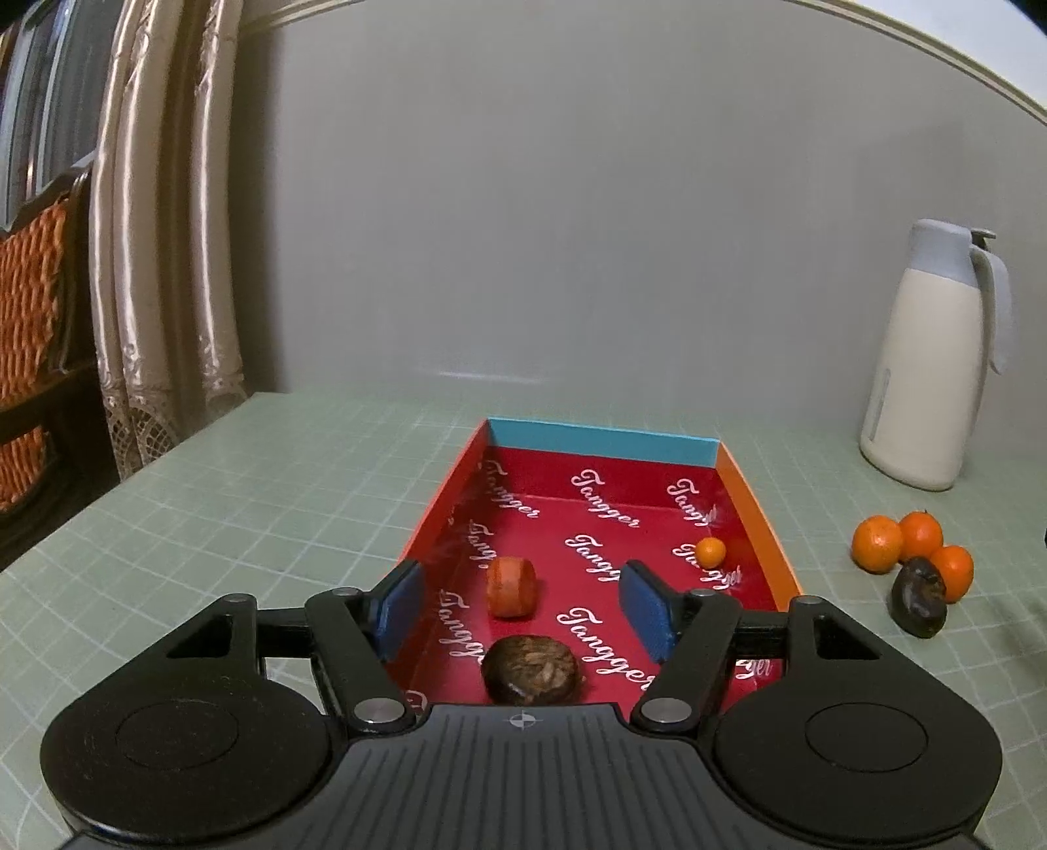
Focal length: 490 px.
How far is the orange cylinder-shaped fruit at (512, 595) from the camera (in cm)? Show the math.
Physical span: about 3.0 cm
Edge pixels: (512, 556), (512, 617)
Apparent span = 617 - 556 = 61 px
Distance from the camera = focal length * physical span / apparent span = 490 * 3.0 / 61 = 24.1 cm
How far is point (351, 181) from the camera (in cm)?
48.9
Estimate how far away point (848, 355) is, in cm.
46.0
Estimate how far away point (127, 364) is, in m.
0.442
